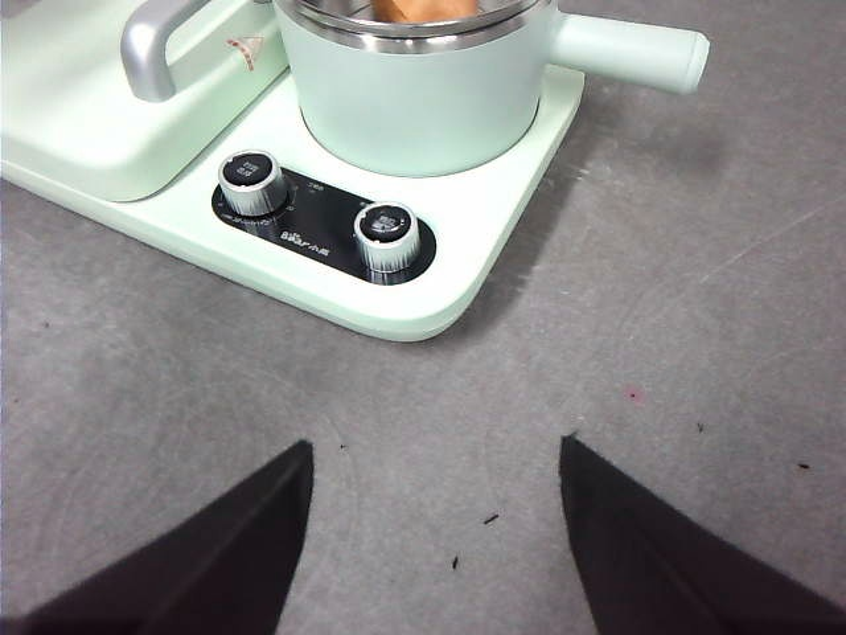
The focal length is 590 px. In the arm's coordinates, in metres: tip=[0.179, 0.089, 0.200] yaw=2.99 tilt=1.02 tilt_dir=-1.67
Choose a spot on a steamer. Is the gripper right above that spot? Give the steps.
Steamer: at (417, 99)
Spot straight below the gripper: (461, 627)
Error right in the image ≈ -0.016 m
Error up in the image ≈ 0.221 m
Image right, in the arm's axes = (cos(yaw), sin(yaw)) = (cos(2.99), sin(2.99)) = (-0.989, 0.151)
Image up, in the arm's axes = (-sin(yaw), cos(yaw)) = (-0.151, -0.989)
Move = error right × image right + error up × image up = -0.016 × (-0.989, 0.151) + 0.221 × (-0.151, -0.989) = (-0.018, -0.221) m
Goal = tip + move = (0.179, 0.089) + (-0.018, -0.221) = (0.161, -0.132) m
Distance to move = √((-0.018)² + (-0.221)²) = 0.222 m
Lined up (within 0.02 m)? 0.222 ≥ 0.02, so no
